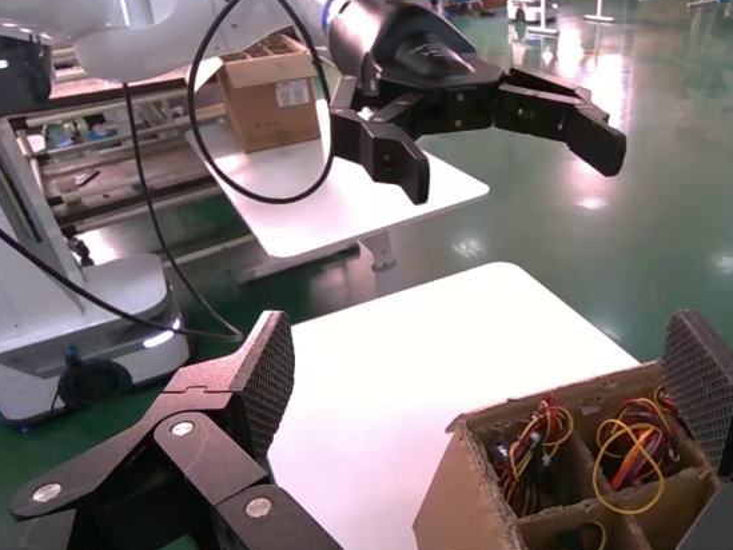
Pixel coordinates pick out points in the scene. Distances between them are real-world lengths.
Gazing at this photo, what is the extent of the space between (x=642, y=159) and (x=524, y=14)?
11.571ft

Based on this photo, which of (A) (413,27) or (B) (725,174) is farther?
(B) (725,174)

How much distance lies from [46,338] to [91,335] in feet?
0.359

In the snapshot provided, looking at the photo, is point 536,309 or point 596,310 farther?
point 596,310

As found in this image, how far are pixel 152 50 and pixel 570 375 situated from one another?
67.4 centimetres

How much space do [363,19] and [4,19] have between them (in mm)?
347

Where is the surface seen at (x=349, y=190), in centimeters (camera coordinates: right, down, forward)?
(-4.0, -22.4, 158.0)

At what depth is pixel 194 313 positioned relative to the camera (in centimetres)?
216.3

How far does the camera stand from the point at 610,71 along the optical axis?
4.134 metres

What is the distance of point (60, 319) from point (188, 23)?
1398 mm

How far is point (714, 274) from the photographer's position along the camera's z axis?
1.980m

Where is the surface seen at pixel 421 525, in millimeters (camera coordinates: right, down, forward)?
(49, 220, 501)

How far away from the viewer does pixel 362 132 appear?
11.19 inches

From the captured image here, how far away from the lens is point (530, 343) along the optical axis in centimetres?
91.7

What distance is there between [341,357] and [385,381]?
9.9 cm

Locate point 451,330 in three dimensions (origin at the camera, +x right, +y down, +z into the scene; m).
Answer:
(0.147, 0.094, 0.973)

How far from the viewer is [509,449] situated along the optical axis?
0.433 m

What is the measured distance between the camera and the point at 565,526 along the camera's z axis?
15.60 inches

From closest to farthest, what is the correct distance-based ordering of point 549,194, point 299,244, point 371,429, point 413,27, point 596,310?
point 413,27 → point 371,429 → point 299,244 → point 596,310 → point 549,194

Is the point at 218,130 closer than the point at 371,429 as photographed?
No

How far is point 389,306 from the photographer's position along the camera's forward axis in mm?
1063

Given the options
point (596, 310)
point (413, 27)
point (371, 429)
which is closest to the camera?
point (413, 27)

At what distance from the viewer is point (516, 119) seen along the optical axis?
1.072ft
